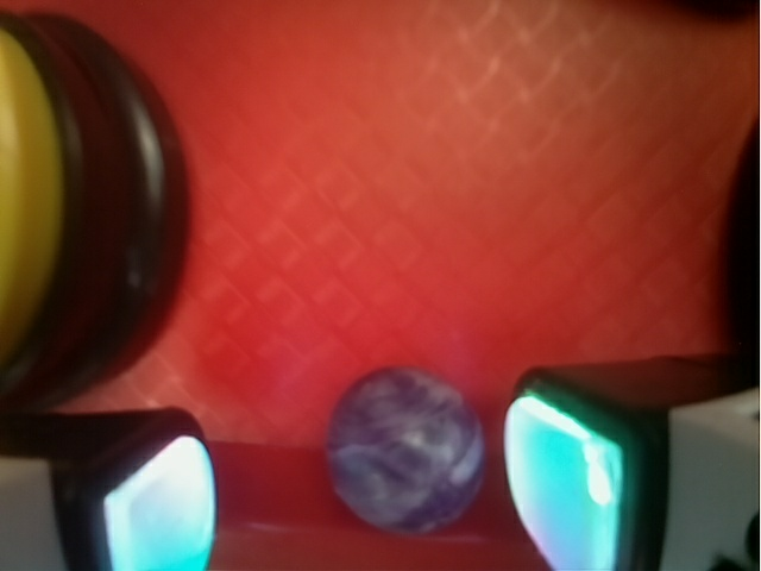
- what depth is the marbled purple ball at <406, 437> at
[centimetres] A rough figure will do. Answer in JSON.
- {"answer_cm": 6}
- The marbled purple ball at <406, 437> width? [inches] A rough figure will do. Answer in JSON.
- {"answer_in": 1}
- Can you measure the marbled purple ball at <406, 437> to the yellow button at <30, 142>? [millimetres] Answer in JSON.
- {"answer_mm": 68}
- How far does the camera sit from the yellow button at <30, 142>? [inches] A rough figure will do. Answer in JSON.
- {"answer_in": 2}
